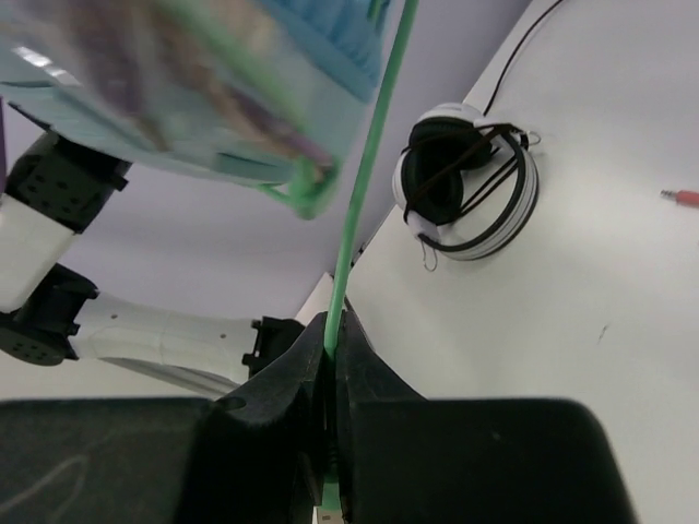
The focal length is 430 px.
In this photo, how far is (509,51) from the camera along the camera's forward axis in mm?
617

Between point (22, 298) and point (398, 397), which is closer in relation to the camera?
point (398, 397)

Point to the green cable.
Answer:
(365, 164)

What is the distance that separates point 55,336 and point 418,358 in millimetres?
385

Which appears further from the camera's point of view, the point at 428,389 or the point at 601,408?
the point at 428,389

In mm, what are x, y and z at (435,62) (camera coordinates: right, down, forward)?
(137, -332, 702)

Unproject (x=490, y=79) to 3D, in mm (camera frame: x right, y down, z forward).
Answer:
(204, -272, 627)

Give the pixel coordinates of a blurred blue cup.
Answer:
[197,76]

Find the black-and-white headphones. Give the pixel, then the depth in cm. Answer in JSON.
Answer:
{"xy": [472, 180], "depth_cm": 55.0}

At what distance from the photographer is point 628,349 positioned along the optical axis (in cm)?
29.8

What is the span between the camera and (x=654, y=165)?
34.5 cm

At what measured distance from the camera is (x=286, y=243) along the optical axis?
77.6cm

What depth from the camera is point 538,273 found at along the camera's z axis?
1.295ft

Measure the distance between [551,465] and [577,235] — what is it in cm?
39.5

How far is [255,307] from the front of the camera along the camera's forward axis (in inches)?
32.07

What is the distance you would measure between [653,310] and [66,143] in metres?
0.410

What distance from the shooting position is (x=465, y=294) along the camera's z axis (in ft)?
1.533

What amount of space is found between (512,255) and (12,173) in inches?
16.66

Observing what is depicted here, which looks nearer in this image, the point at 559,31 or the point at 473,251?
the point at 473,251

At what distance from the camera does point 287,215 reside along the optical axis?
2.477ft
